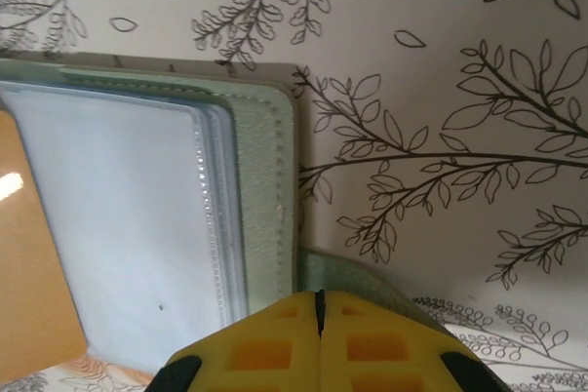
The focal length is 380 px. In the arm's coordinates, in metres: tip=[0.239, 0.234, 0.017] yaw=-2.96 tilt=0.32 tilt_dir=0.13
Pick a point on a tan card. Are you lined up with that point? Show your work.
Tan card: at (42, 335)
Going straight down, the gripper lands at: (327, 291)
Offset right in the image ≈ -0.088 m
Offset up in the image ≈ -0.026 m
Image right, in the arm's axes = (cos(yaw), sin(yaw)) = (cos(-2.96), sin(-2.96)) = (-0.984, -0.181)
Image up, in the arm's axes = (-sin(yaw), cos(yaw)) = (0.181, -0.984)
Move = offset right · image right + offset up · image up = -0.088 · (-0.984, -0.181) + (-0.026) · (0.181, -0.984) = (0.082, 0.042) m
New position = tip + move = (0.239, 0.234) + (0.082, 0.042) = (0.321, 0.276) m
Distance to move = √(0.082² + 0.042²) = 0.092 m
Lined up (within 0.02 m)? 0.092 ≥ 0.02, so no
